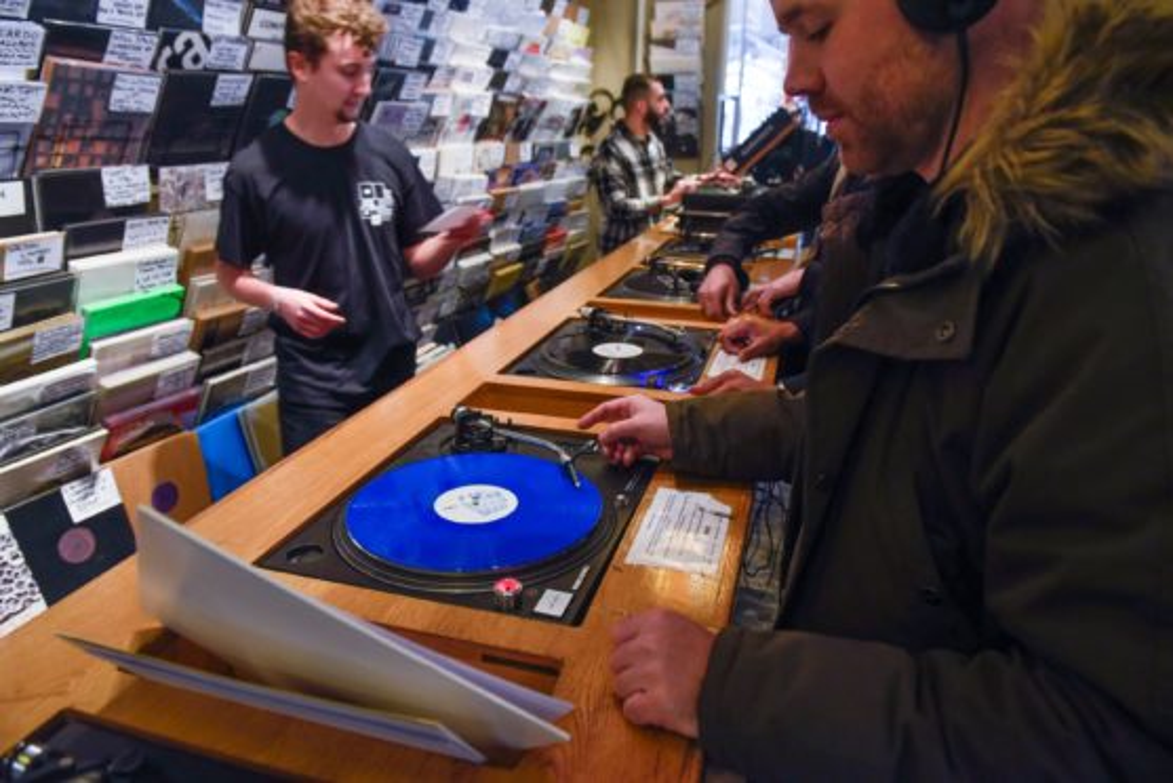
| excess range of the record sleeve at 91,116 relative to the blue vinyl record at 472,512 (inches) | 34.8 |
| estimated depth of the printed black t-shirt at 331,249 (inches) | 90.9 |
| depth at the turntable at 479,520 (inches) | 49.1 |
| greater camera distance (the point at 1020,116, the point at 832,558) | point at 832,558 |
